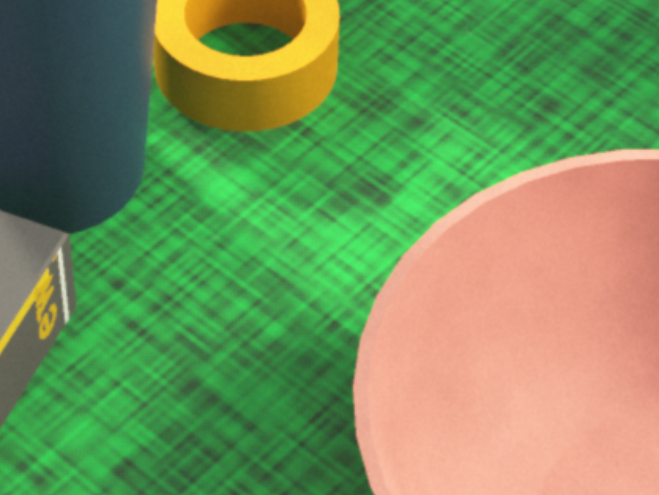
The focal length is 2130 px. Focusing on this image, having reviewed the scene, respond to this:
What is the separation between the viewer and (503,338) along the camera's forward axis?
487 mm

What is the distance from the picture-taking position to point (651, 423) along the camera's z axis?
0.491m

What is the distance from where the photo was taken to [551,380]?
492 mm

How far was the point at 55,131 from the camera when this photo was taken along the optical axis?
0.493 m

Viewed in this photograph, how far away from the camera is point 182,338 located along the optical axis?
50.8 centimetres

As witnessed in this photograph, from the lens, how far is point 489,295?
483 millimetres

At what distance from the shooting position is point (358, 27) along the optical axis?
1.894 ft

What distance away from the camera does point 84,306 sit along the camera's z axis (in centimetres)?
51.3

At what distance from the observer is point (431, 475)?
1.517 feet
